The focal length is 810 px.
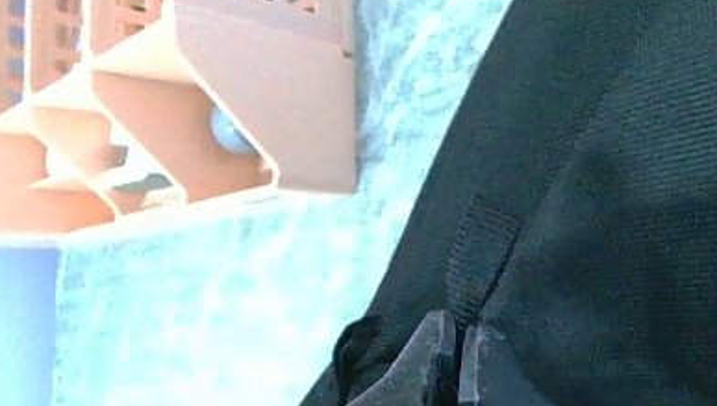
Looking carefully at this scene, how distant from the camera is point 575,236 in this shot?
0.157 meters

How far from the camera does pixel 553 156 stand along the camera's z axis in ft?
0.552

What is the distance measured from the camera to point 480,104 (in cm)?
19.0

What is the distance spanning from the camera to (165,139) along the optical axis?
409mm

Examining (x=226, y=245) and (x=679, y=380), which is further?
(x=226, y=245)

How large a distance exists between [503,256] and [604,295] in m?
0.023

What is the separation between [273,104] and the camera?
0.352 metres

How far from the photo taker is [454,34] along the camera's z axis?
33.1 cm

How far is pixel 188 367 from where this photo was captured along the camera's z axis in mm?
492

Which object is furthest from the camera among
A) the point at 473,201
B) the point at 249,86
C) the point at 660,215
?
the point at 249,86

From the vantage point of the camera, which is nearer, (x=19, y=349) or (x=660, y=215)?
(x=660, y=215)

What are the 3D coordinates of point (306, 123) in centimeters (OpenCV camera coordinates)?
(-2.1, -3.4, 36.1)

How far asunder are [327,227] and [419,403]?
0.960 feet

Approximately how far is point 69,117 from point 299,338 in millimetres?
175

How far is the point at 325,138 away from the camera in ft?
1.203

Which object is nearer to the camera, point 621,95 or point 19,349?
point 621,95

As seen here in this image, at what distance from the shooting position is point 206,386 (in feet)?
1.556

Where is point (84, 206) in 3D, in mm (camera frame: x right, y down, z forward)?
(-170, 3, 546)

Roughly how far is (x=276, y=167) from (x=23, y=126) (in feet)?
0.680

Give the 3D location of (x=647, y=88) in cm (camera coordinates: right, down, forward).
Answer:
(5.7, -2.3, 15.2)

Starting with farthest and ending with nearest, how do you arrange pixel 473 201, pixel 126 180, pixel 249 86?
1. pixel 126 180
2. pixel 249 86
3. pixel 473 201

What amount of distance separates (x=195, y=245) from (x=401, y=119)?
189mm
